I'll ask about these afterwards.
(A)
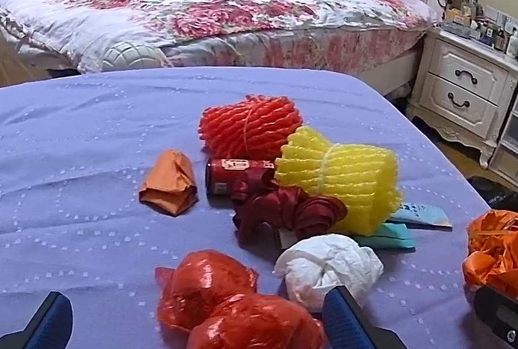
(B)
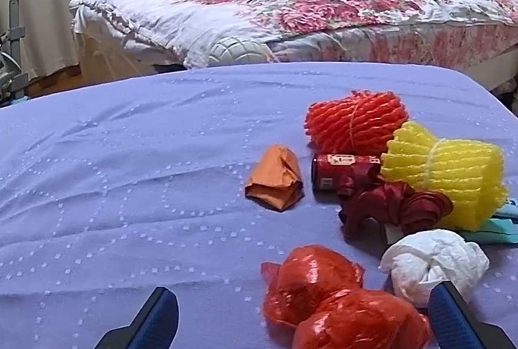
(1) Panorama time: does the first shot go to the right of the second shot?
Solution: yes
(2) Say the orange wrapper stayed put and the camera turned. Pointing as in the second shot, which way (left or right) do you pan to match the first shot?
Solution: right
